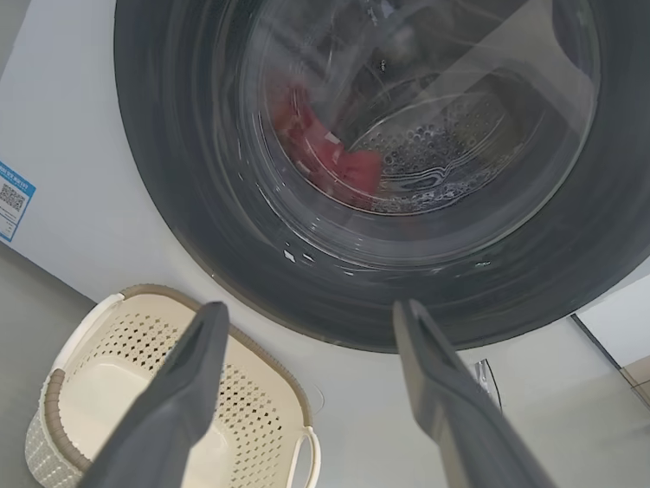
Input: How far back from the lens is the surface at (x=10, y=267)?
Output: Around 47.9 cm.
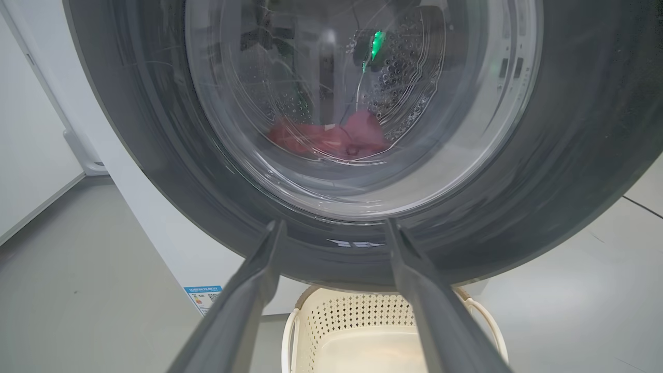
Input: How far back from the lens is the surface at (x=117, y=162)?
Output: Around 27.9 cm.
